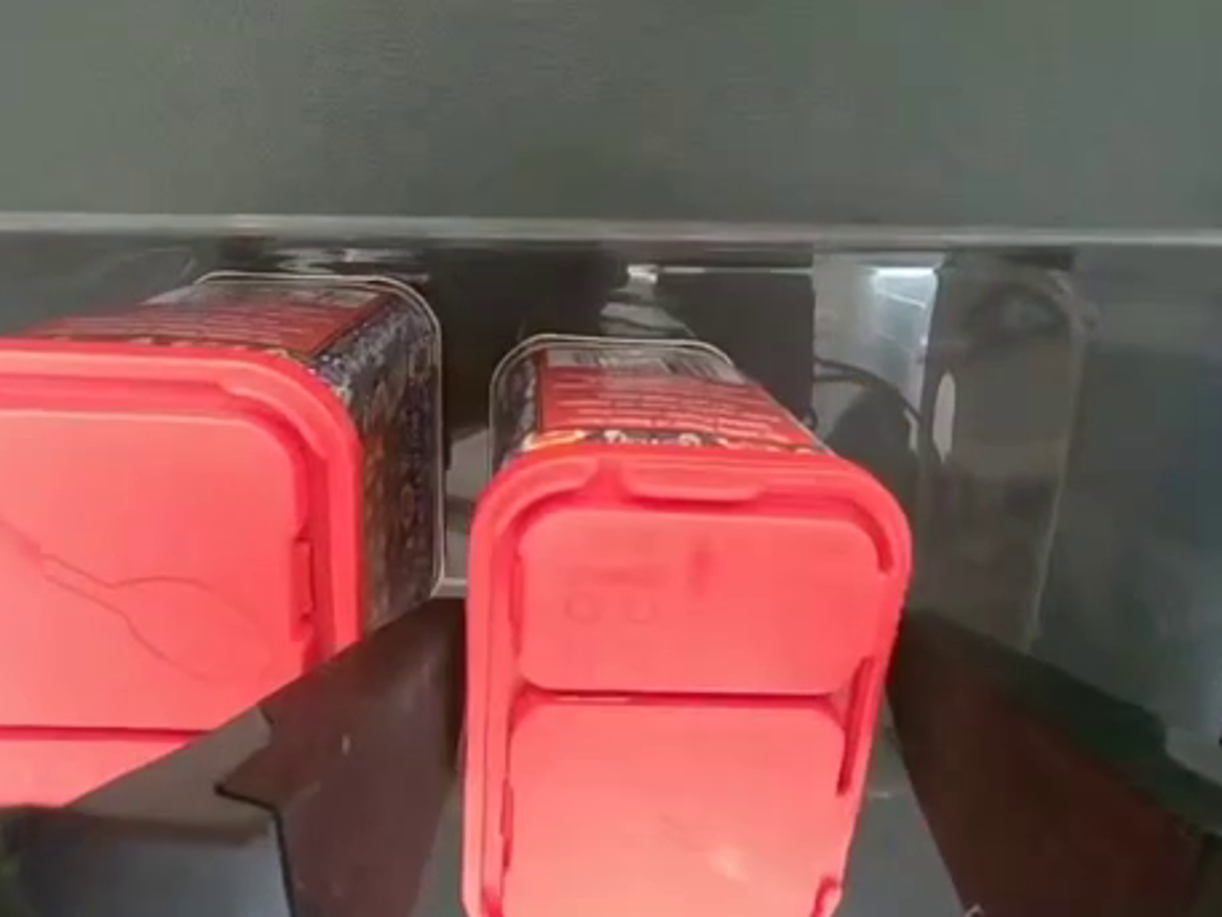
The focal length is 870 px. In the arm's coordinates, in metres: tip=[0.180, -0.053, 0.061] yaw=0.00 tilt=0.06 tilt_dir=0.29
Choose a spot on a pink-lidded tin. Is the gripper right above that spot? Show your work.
Pink-lidded tin: pixel (677, 701)
Spot straight below the gripper: (688, 631)
Error right in the image ≈ -0.004 m
Error up in the image ≈ 0.000 m
Image right, in the arm's axes = (cos(yaw), sin(yaw)) = (cos(0.00), sin(0.00)) = (1.000, 0.000)
Image up, in the arm's axes = (-sin(yaw), cos(yaw)) = (0.000, 1.000)
Move = error right × image right + error up × image up = -0.004 × (1.000, 0.000) + 0.000 × (0.000, 1.000) = (-0.004, 0.000) m
Target = tip + move = (0.180, -0.053) + (-0.004, 0.000) = (0.176, -0.053) m
Length of the move = √((-0.004)² + 0.000²) = 0.004 m
Lined up (within 0.02 m)? 0.004 < 0.02, so yes
